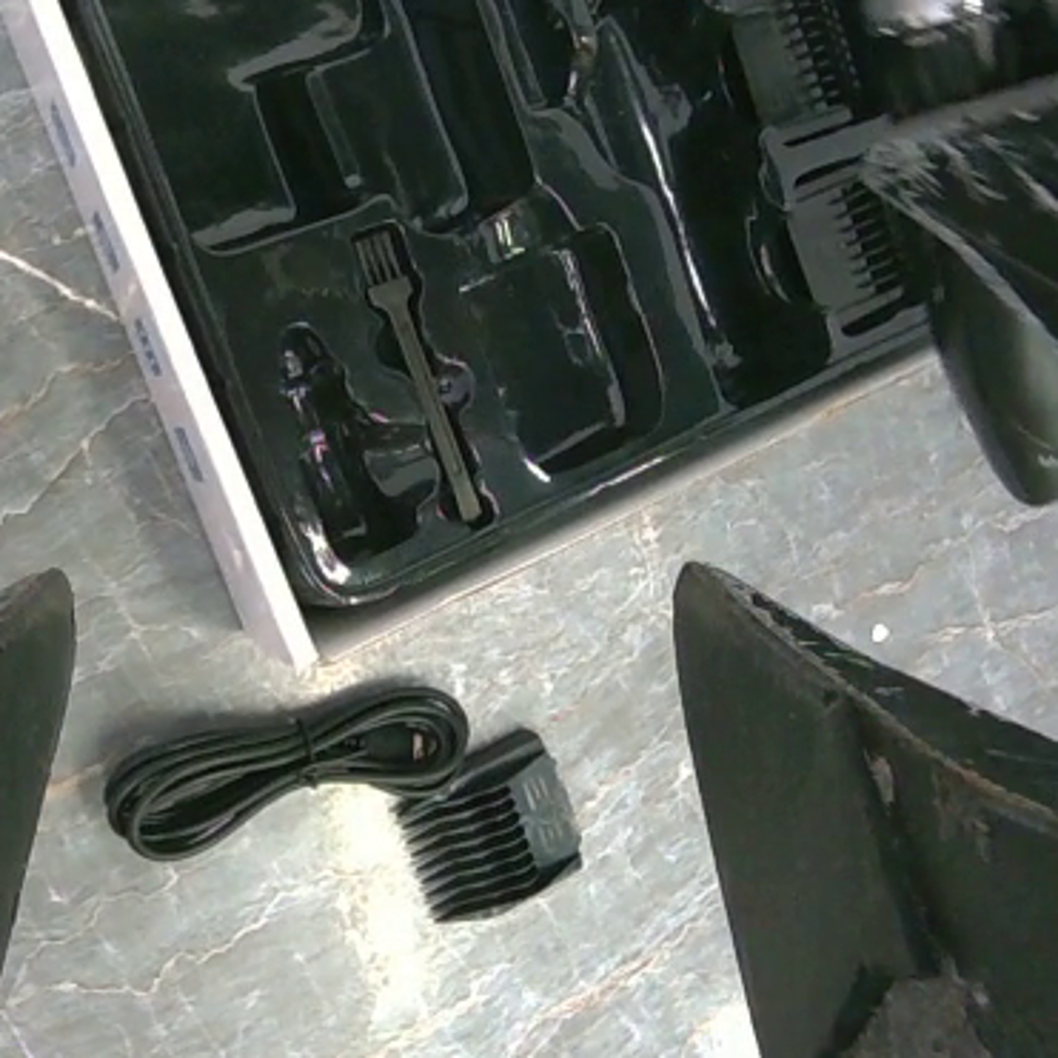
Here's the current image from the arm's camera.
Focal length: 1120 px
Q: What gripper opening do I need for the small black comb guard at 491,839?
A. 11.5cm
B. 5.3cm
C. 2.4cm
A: B.
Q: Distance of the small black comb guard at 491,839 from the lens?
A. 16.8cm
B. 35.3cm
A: B.
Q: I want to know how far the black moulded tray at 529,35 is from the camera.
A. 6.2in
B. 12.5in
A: B.
